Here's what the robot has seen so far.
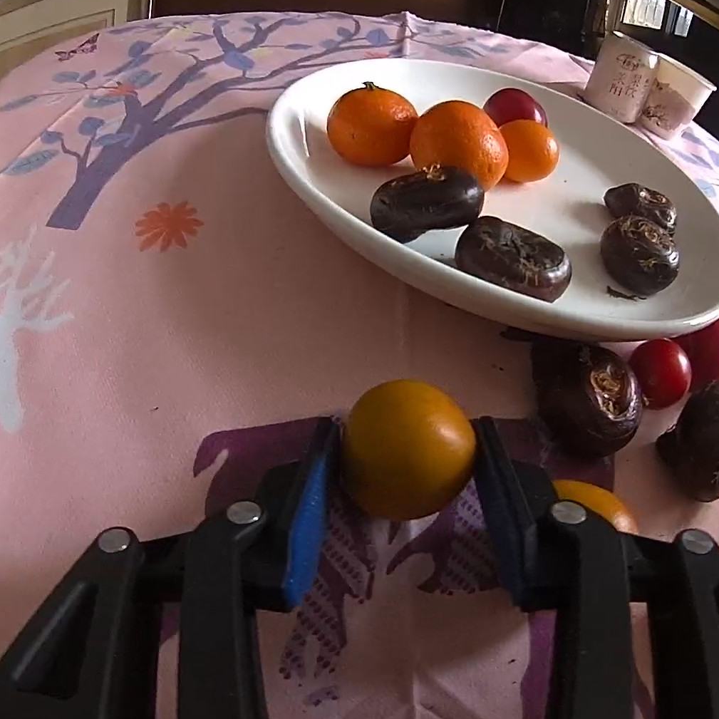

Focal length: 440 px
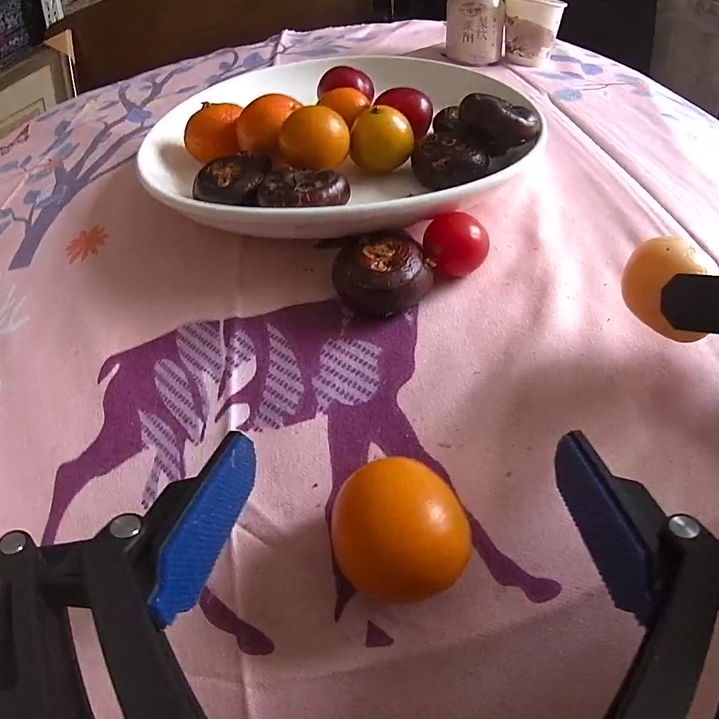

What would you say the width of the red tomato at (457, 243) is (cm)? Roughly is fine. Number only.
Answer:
3
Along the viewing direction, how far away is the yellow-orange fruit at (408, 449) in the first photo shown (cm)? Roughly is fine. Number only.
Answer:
10
